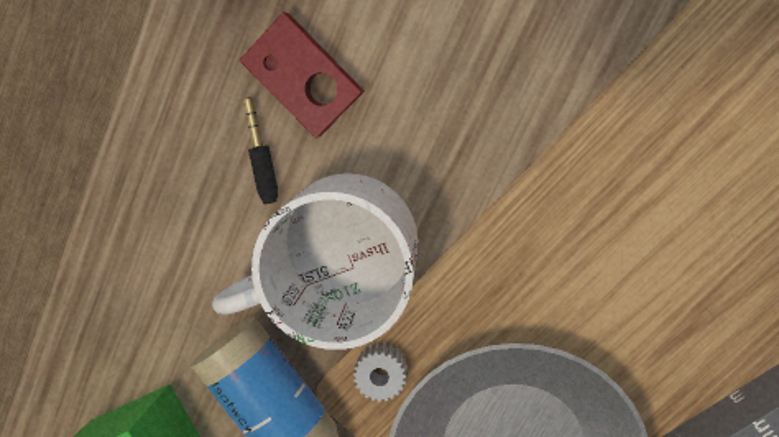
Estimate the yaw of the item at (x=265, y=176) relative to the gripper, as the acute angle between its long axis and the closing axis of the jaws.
80°
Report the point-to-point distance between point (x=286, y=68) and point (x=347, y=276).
13.1 cm
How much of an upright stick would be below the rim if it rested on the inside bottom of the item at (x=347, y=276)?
6.9 cm
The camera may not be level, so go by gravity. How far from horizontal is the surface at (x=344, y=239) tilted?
0°
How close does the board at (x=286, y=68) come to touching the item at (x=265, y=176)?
1.2 cm
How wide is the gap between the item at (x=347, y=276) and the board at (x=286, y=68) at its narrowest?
2.4 cm
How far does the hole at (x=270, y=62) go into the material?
0.5 cm
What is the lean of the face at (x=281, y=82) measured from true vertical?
90°
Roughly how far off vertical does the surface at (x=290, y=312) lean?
0°
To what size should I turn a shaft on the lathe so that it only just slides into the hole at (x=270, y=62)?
0.9 cm
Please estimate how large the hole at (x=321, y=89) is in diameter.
1.9 cm
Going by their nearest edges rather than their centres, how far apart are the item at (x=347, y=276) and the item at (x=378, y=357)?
2.4 cm
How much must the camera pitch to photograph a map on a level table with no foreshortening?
12°
